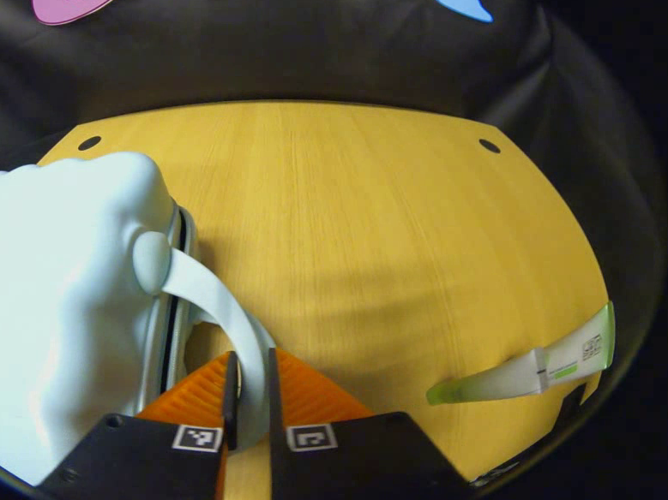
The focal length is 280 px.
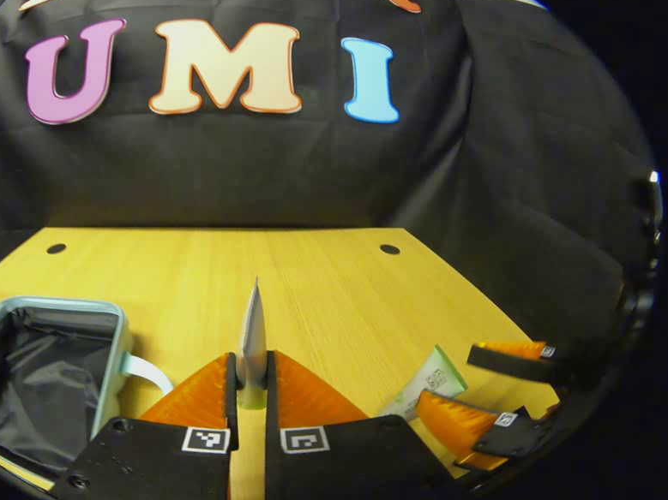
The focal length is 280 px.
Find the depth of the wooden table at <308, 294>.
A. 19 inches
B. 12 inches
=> A
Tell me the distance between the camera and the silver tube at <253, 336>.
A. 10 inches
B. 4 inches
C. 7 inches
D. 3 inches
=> B
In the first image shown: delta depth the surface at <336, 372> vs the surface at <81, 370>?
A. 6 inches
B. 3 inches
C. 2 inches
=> A
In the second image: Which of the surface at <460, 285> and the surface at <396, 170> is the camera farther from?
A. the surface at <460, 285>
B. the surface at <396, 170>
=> B
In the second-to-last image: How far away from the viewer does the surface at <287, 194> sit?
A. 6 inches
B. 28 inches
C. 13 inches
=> C
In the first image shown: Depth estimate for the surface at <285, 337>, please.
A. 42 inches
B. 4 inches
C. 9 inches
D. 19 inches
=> C
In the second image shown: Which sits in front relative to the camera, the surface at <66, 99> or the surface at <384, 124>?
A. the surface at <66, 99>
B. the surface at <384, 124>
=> A
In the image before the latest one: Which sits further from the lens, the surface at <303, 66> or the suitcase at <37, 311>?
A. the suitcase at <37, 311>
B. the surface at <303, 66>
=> B
